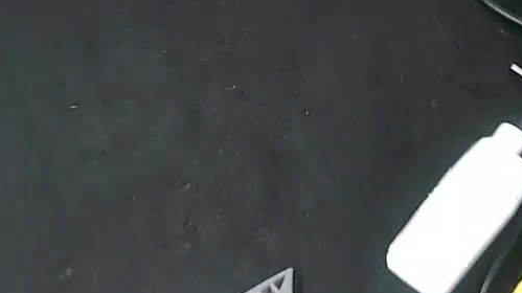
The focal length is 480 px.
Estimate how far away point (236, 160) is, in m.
0.176
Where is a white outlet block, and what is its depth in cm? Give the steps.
Pixel: (459, 218)
Endpoints: (436, 185), (497, 234)
Size in pixels = √((497 - 436)² + (234 - 185)²) = 78 px
Actual size ≈ 2.1 cm
Depth = focal length · actual size / size in pixels = 480 · 2.1 / 78 = 12.9 cm
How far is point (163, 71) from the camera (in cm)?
18.3
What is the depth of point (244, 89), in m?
0.177
